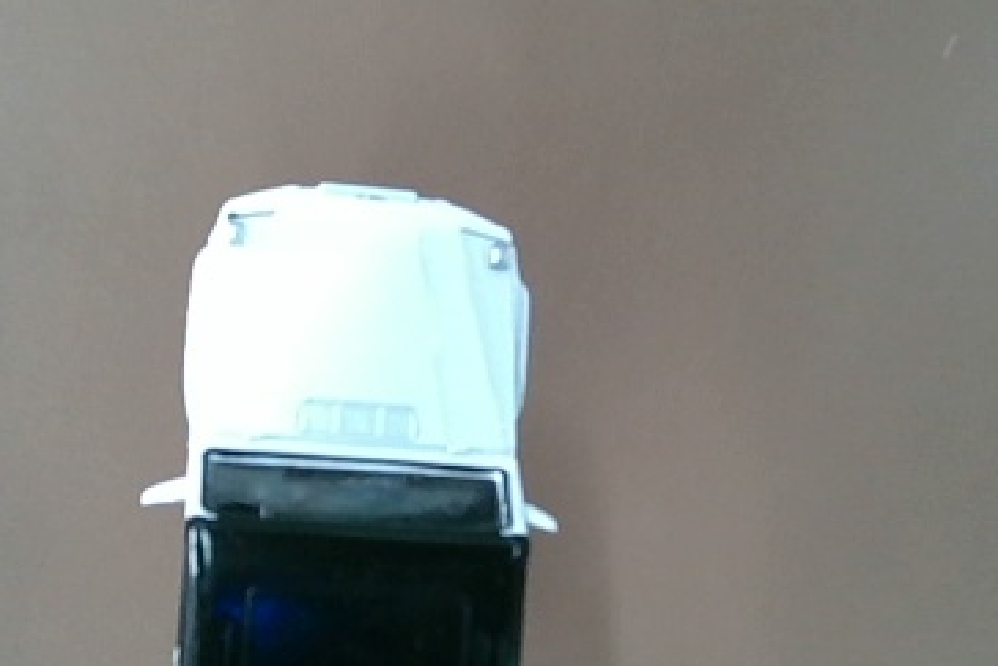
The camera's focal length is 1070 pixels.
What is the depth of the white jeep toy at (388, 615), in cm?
13.2
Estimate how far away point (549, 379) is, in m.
0.27
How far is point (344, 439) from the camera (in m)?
0.14
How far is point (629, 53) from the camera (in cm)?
28.3
